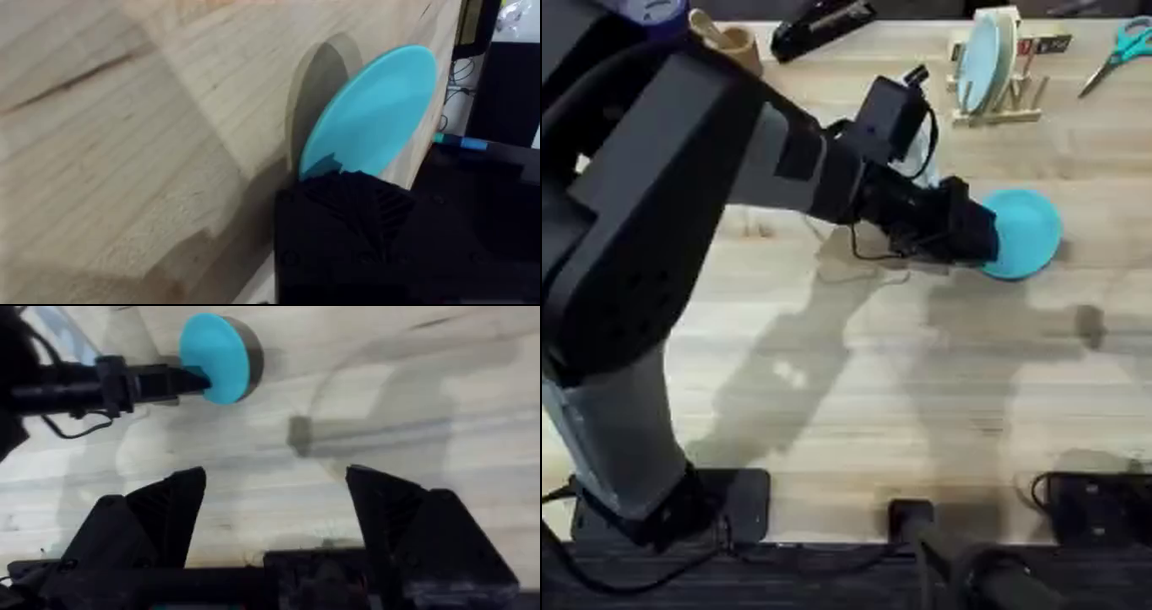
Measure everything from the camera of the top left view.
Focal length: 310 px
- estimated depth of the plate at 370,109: 0.179 m
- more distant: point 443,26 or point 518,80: Point 518,80
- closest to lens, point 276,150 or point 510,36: Point 276,150
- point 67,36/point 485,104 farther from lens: Point 485,104
